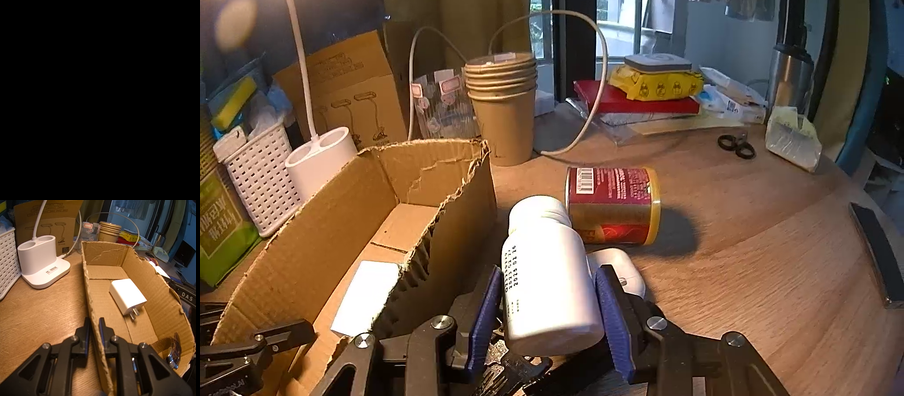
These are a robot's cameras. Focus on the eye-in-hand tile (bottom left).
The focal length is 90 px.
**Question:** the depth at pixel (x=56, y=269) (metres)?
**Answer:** 0.175 metres

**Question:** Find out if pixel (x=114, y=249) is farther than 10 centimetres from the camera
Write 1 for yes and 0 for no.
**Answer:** 1

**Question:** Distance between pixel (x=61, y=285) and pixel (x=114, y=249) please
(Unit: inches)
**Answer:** 5.9 inches

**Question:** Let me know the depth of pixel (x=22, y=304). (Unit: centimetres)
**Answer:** 12.0 centimetres

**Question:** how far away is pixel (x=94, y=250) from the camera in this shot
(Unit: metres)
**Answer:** 0.195 metres

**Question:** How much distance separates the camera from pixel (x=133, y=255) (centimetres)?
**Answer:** 19.2 centimetres

